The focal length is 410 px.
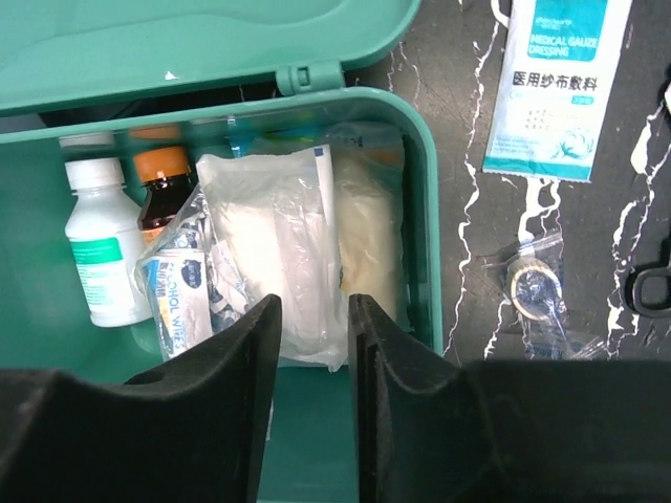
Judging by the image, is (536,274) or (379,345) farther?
(536,274)

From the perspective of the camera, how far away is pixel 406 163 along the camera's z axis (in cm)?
19.7

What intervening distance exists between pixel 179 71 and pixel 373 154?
8.7cm

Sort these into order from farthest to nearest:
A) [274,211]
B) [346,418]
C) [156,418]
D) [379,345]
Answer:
[346,418] > [274,211] > [379,345] > [156,418]

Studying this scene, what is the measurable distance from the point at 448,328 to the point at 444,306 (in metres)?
0.016

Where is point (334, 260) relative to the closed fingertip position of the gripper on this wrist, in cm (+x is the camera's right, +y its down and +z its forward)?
(0.8, -1.5, 3.4)

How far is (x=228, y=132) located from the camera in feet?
0.648

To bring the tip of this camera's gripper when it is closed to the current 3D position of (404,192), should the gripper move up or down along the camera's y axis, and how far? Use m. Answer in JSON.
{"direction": "up", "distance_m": 0.048}

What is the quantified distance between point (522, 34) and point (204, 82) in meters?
0.175

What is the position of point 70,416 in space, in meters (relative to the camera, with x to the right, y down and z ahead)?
(-0.026, 0.016, 0.040)

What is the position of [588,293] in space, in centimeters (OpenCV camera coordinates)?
(15.5, 2.4, 25.2)

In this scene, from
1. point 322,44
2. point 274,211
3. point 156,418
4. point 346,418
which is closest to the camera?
point 156,418

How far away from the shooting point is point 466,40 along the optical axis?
0.735 feet

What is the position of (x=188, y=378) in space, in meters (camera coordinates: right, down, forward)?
(-0.026, 0.021, 0.071)

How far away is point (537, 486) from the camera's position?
0.035m

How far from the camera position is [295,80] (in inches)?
4.69

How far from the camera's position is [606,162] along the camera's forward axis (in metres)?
0.231

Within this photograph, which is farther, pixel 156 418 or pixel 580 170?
pixel 580 170

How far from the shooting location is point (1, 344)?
202 mm

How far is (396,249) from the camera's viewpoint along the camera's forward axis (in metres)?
0.203

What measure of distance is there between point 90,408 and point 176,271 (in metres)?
0.157

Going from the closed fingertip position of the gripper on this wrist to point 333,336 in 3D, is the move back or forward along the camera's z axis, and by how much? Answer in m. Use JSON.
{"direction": "forward", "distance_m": 0.038}

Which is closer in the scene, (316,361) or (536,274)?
(316,361)

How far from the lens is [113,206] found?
0.237 m

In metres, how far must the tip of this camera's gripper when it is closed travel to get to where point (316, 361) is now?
0.054

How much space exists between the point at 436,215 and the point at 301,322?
90mm

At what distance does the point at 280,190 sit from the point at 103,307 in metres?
0.140
